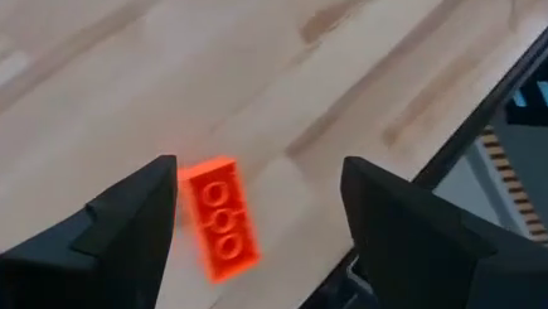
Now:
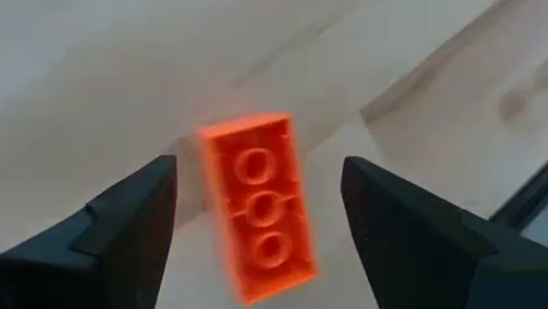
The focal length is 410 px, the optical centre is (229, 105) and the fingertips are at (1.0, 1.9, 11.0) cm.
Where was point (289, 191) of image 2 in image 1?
[238, 208]
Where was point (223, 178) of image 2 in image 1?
[195, 203]
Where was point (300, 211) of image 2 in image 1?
[247, 220]
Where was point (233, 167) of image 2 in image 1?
[201, 196]
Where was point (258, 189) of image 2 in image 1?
[218, 208]
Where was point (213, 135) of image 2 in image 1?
[187, 177]
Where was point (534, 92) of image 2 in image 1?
[406, 124]
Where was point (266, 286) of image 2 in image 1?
[227, 271]
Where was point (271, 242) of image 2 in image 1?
[229, 242]
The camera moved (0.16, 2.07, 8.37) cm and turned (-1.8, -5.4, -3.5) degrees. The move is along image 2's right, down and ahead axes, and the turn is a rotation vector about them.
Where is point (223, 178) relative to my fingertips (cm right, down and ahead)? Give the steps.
In image 1: (195, 203)
Lens distortion: small, but the shift is too small to rely on once the turn is undone
Estimated depth: about 14.1 cm
Right of the camera = (x - centre x) * depth / focal length = (223 - 229) * 14.1 / 410 = -0.2 cm
Down from the camera = (y - centre y) * depth / focal length = (178 - 105) * 14.1 / 410 = 2.5 cm
From the fingertips = (right, down, depth) - fingertips = (-0.2, 2.5, 14.1) - (1.0, 1.9, 11.0) = (-1.2, 0.6, 3.1) cm
Would closing now pinch that exact spot? no
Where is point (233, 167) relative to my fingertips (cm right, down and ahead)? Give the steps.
In image 1: (201, 196)
Lens distortion: small
Corrected for the turn = (201, 196) rotated by (1.8, 5.4, 3.5) degrees = (235, 182)
Shift in y = 182 - 167 = 15 px
Pixels from centre = 182 - 105 = 77 px
Depth = (focal length * move down - pixels from centre * move ahead) / shift = (410 * 2.07 - 77 * 8.37) / 15 = (848.7 - 644.49) / 15 = 204.21 / 15 = 13.6 cm
Right of the camera = (x - centre x) * depth / focal length = (233 - 229) * 13.6 / 410 = 0.1 cm
Down from the camera = (y - centre y) * depth / focal length = (167 - 105) * 13.6 / 410 = 2.1 cm
From the fingertips = (right, down, depth) - fingertips = (0.1, 2.1, 13.6) - (1.0, 1.9, 11.0) = (-0.9, 0.2, 2.6) cm
Would closing now pinch that exact spot? no
